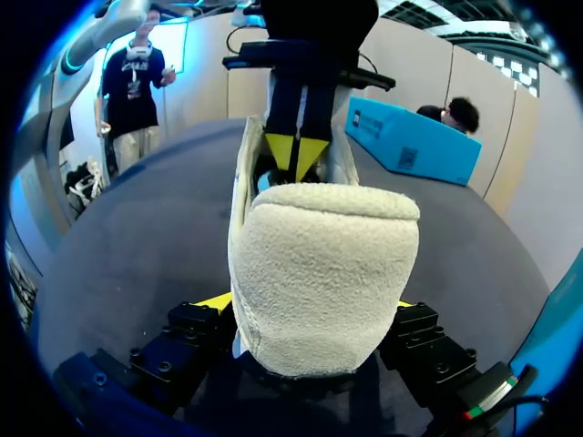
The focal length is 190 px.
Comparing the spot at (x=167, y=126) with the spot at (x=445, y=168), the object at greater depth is the spot at (x=167, y=126).
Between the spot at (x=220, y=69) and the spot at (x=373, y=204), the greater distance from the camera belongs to the spot at (x=220, y=69).
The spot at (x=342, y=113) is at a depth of 1504 millimeters.
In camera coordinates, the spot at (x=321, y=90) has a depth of 115 millimeters.
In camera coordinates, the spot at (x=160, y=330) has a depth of 99 millimeters.
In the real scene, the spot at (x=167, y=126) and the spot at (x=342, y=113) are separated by 1743 millimeters, point to point.
